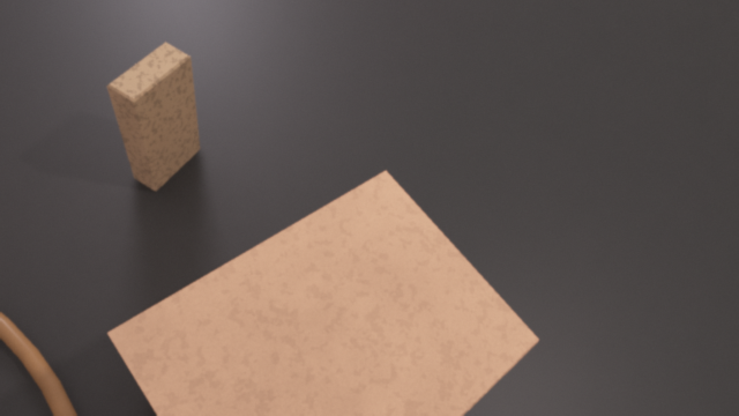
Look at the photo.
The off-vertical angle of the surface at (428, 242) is 90°.
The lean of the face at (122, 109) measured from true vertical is 0°.
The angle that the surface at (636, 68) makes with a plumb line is 90°.
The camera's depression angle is 56°.
